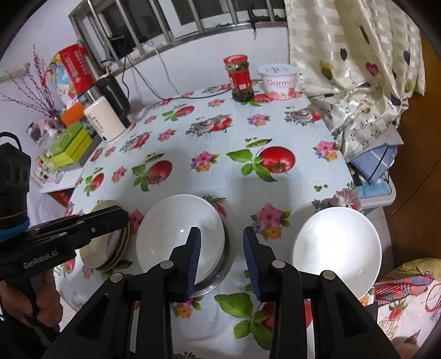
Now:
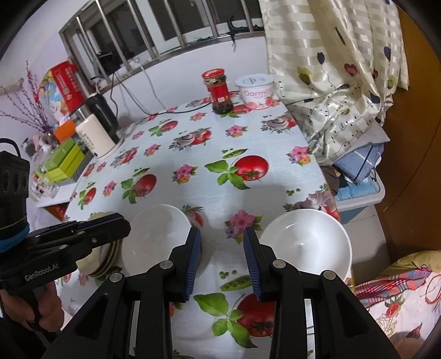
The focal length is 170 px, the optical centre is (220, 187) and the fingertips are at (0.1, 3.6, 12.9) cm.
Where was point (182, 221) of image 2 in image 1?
[209, 214]
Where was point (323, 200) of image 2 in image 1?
[350, 198]
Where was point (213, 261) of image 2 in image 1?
[239, 258]
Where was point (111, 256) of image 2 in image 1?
[121, 249]
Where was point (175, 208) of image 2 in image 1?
[199, 198]
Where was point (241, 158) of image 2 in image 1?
[266, 149]
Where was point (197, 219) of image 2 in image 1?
[221, 212]
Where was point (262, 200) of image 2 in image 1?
[290, 194]
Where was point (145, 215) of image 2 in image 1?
[164, 206]
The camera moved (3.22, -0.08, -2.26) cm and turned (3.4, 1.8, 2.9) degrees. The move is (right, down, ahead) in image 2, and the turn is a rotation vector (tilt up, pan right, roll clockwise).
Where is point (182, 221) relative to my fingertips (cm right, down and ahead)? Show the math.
Same point in image 1: (209, 214)
Lens distortion: small
Without the rotation = (209, 214) rotated by (-3.4, -1.8, -2.9) degrees = (205, 225)
Parallax in x = 205 − 182 = 23 px
Pixels from centre = 205 − 220 = -15 px
Depth = (focal length × move right − pixels from centre × move ahead) / parallax = (170 × 3.22 − (-15) × (-2.26)) / 23 = (547.4 − 33.9) / 23 = 513.5 / 23 = 22.3 cm
Right of the camera = (x − centre x) × depth / focal length = (182 − 220) × 22.3 / 170 = -5.0 cm
Down from the camera = (y − centre y) × depth / focal length = (221 − 187) × 22.3 / 170 = 4.5 cm
Offset = (right, down, depth) − fingertips = (-5.0, 4.5, 22.3) − (0.1, 3.6, 12.9) = (-5.1, 0.9, 9.4) cm
Between the fingers? no
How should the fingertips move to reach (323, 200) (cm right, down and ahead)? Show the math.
Same point in image 1: (350, 198)
Lens distortion: too large to triangulate
Estimated depth ≈ 23.7 cm
Right of the camera ≈ 16.7 cm
Down from the camera ≈ 2.0 cm
Offset = (right, down, depth) − fingertips = (16.7, 2.0, 23.7) − (0.1, 3.6, 12.9) = (16.6, -1.6, 10.8) cm
Between the fingers? no
